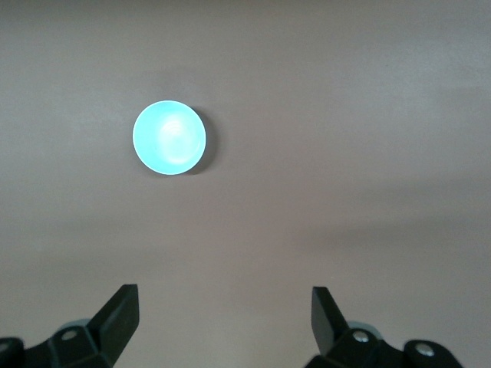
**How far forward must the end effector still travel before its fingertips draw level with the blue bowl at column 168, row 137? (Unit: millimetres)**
368 millimetres

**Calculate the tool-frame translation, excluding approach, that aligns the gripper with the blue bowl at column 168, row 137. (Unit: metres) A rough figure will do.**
Left by 0.12 metres, then up by 0.10 metres

